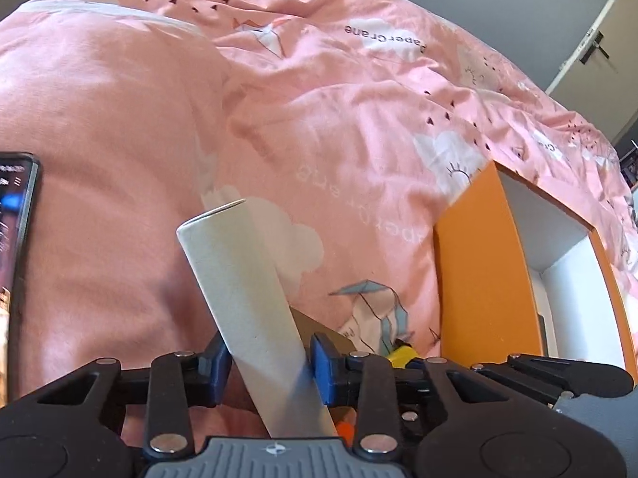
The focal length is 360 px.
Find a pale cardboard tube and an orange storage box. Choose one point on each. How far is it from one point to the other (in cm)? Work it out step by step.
Pale cardboard tube: at (245, 308), depth: about 11.7 cm
Orange storage box: at (480, 284), depth: about 27.9 cm
Difference across the image: about 19.2 cm
Depth difference = 27.9 - 11.7 = 16.2 cm
Distance = sqrt(difference across the image^2 + depth difference^2) = sqrt(19.2^2 + 16.2^2) = 25.1 cm
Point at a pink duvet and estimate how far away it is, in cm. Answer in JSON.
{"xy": [120, 116], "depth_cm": 16.9}
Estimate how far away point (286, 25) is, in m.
0.51
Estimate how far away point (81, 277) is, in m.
0.12
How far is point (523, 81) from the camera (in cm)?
91.0
